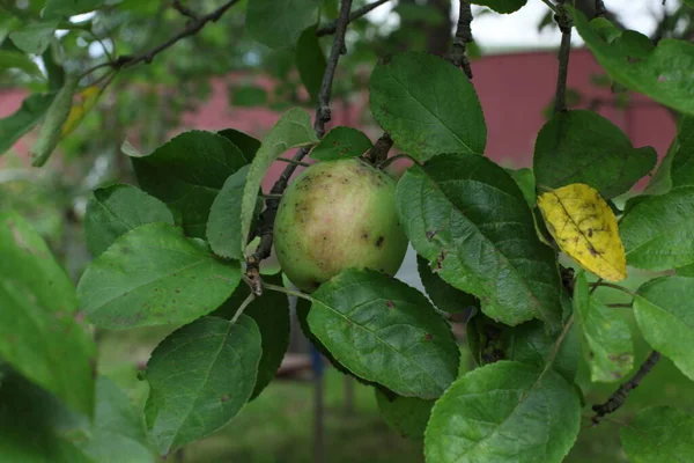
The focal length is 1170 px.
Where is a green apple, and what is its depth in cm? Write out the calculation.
Pixel: (338, 223)
Opposite edges: (277, 255), (395, 195)
Size in pixels = √((395 − 277)² + (255 − 195)²) = 132 px
True size ≈ 6.4 cm
Distance from the camera = focal length × true size ÷ size in pixels = 1170 × 6.4 ÷ 132 = 56.7 cm
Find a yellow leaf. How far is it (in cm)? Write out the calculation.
Pixel: (585, 229)
Opposite edges: (554, 190), (622, 279)
Size in pixels = √((622 − 554)² + (279 − 190)²) = 112 px
True size ≈ 4.9 cm
Distance from the camera = focal length × true size ÷ size in pixels = 1170 × 4.9 ÷ 112 = 51.2 cm
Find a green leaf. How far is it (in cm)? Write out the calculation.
Pixel: (480, 236)
Opposite edges: (418, 166), (558, 324)
Size in pixels = √((558 − 418)² + (324 − 166)²) = 211 px
True size ≈ 9.6 cm
Distance from the camera = focal length × true size ÷ size in pixels = 1170 × 9.6 ÷ 211 = 53.2 cm
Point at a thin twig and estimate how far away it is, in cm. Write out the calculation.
Pixel: (625, 389)
Opposite edges: (592, 421), (659, 353)
Size in pixels = √((659 − 592)² + (421 − 353)²) = 95 px
True size ≈ 5.1 cm
Distance from the camera = focal length × true size ÷ size in pixels = 1170 × 5.1 ÷ 95 = 62.8 cm
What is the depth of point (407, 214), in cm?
53.6
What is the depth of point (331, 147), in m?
0.557
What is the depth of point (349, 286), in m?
0.546
